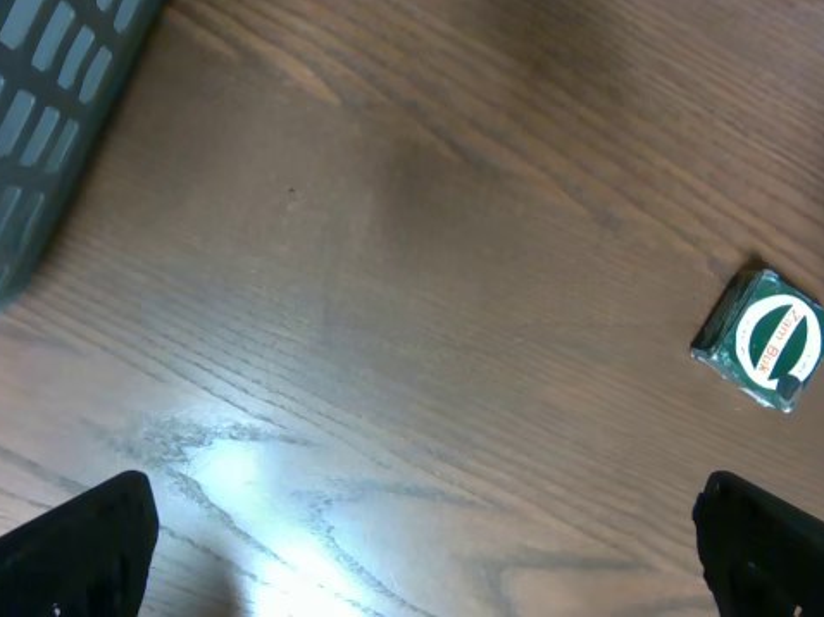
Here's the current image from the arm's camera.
Which side of the fingers is the green packet on, and how far over? I need it in centimetres. Positive means left.
-20.2

Tool tip moves 8.9 cm along its heading. Still short of the green packet afterwards?
yes

